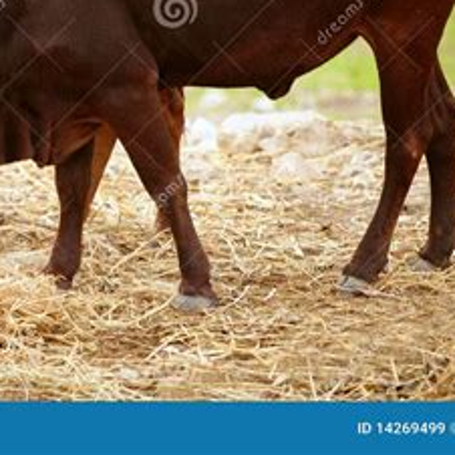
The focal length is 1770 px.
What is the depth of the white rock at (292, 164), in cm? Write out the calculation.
Edge pixels: (270, 167), (319, 171)
Real span ≈ 26.1 cm
Span in the image = √((319 − 270)² + (171 − 167)²) = 49 px
Depth = focal length × real span ÷ span in the image = 1770 × 26.1 ÷ 49 = 942.8 cm
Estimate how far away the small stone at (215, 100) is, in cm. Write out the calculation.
Edge pixels: (199, 101), (228, 101)
Real span ≈ 23.0 cm
Span in the image = 228 − 199 = 29 px
Depth = focal length × real span ÷ span in the image = 1770 × 23.0 ÷ 29 = 1403.8 cm
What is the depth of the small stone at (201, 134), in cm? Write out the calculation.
Edge pixels: (184, 135), (218, 135)
Real span ≈ 20.4 cm
Span in the image = 218 − 184 = 34 px
Depth = focal length × real span ÷ span in the image = 1770 × 20.4 ÷ 34 = 1062.0 cm
